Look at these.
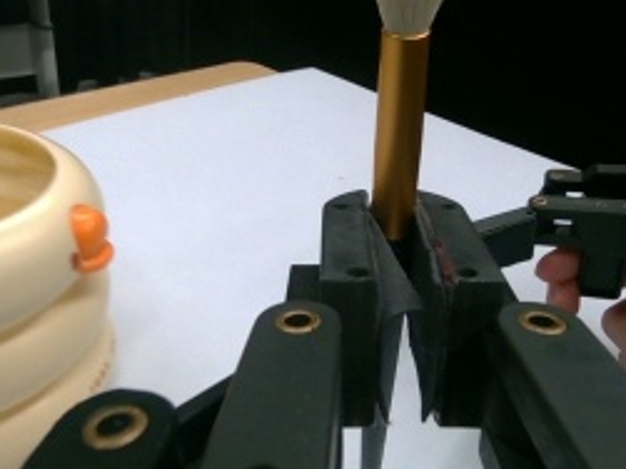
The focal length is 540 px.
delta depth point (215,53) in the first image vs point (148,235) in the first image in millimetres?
About 1106 millimeters.
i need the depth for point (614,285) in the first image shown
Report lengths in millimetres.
About 217 millimeters.
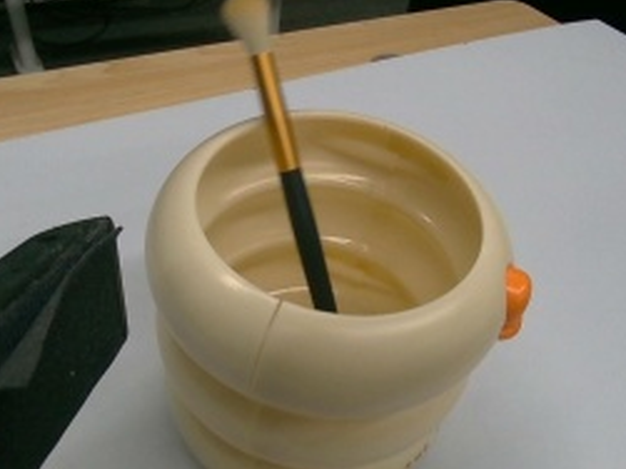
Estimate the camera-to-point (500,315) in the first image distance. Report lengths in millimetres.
About 73 millimeters.
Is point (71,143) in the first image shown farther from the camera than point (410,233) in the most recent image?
Yes.
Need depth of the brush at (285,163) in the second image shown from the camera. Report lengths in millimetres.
About 147 millimeters.
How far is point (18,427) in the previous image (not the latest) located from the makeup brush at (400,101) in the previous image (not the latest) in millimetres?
About 168 millimeters.
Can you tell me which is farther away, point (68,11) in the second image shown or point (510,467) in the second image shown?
Point (68,11) in the second image shown.
